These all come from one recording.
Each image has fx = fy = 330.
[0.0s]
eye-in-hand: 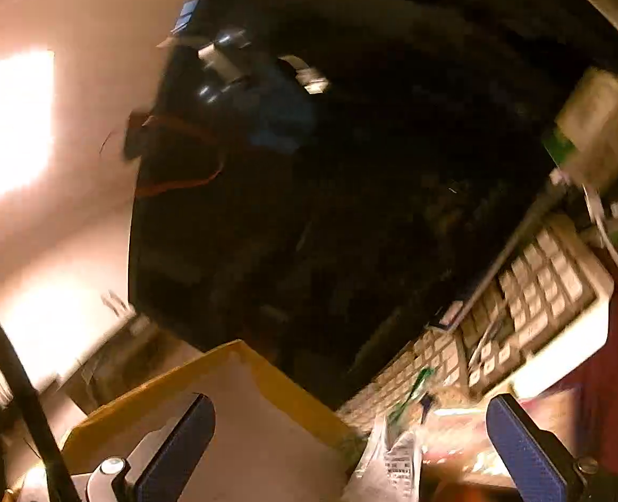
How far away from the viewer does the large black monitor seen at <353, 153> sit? 33.2cm
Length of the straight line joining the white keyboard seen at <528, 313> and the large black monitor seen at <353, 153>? 23.1cm
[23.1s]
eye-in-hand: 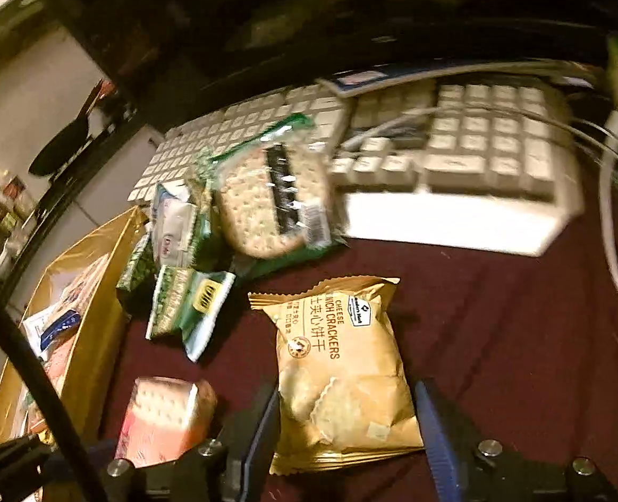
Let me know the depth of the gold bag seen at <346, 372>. 10.8cm
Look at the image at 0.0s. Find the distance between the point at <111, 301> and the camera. 132.5cm
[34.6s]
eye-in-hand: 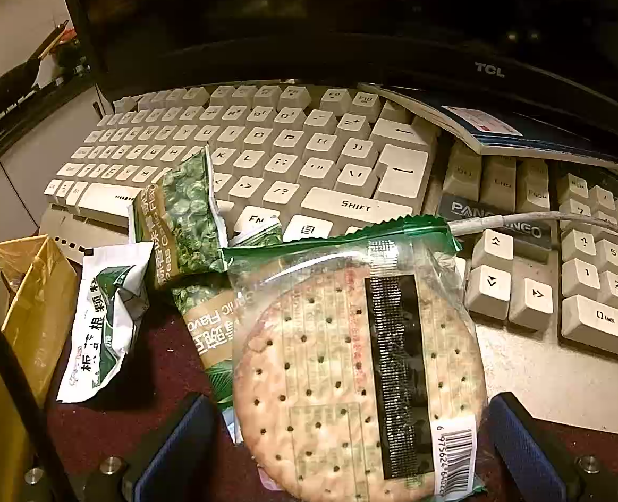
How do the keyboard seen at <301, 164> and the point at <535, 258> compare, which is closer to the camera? The point at <535, 258>
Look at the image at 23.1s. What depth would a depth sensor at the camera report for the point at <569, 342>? 9.5cm
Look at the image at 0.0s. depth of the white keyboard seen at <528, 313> 22.8cm
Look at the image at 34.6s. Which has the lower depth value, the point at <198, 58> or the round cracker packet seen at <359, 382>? The round cracker packet seen at <359, 382>
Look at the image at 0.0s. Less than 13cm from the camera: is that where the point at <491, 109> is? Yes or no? No
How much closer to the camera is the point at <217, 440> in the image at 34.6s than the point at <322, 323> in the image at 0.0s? 33.6cm
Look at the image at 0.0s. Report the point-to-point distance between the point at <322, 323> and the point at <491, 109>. 33.3cm
